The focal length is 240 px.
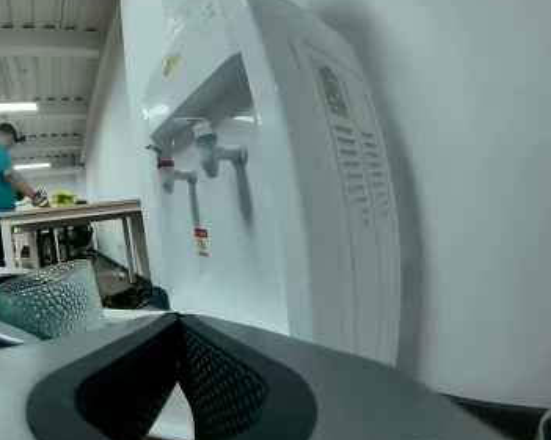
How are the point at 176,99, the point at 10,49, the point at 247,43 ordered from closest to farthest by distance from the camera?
the point at 247,43
the point at 176,99
the point at 10,49

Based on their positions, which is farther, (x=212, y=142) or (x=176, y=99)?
(x=176, y=99)

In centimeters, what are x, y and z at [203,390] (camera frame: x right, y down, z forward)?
(-2.3, 6.8, 8.1)

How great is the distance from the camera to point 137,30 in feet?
2.669

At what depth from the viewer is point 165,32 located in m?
0.640

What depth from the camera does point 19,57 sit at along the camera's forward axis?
4.516 ft

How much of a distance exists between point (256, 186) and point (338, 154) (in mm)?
98

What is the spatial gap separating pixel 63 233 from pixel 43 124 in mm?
2190

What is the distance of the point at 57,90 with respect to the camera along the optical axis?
232.0 centimetres

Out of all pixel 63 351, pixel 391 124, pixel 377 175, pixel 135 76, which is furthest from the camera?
pixel 135 76

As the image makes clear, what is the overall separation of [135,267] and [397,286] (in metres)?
2.278

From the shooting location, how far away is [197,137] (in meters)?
0.241

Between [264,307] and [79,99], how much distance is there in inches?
182.30

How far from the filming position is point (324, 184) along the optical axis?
0.241 metres

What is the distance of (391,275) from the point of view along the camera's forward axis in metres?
0.389

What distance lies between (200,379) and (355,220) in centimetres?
24.8

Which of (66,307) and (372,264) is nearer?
(66,307)

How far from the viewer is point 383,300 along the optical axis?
0.361m

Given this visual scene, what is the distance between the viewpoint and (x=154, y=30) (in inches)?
27.36

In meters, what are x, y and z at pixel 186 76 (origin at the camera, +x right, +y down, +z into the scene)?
(-0.105, -0.190, 0.263)

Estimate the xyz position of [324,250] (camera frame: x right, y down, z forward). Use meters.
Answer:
(0.046, 0.028, 0.234)

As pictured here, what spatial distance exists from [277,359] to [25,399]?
71 millimetres
